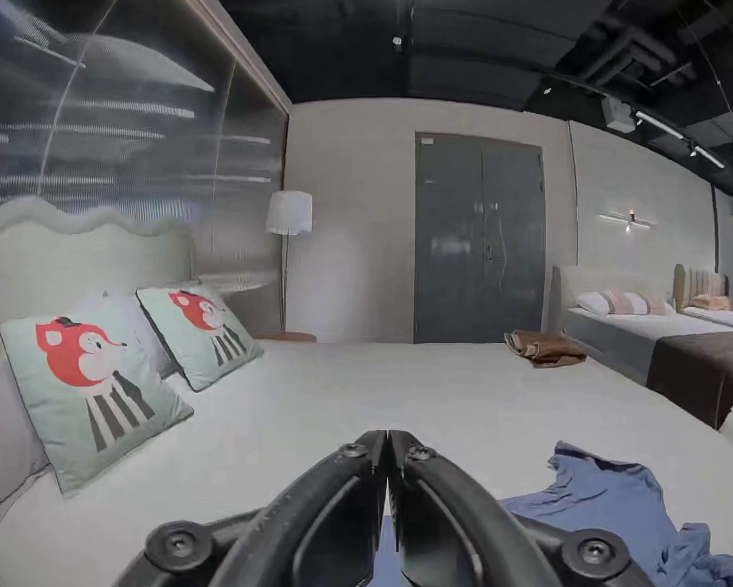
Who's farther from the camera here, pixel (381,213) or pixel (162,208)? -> pixel (381,213)
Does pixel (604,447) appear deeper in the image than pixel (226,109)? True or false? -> false
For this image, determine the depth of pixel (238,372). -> roughly 0.93 m
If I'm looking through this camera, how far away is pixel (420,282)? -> roughly 2.85 m
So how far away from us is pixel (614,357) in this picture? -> roughly 1.61 m
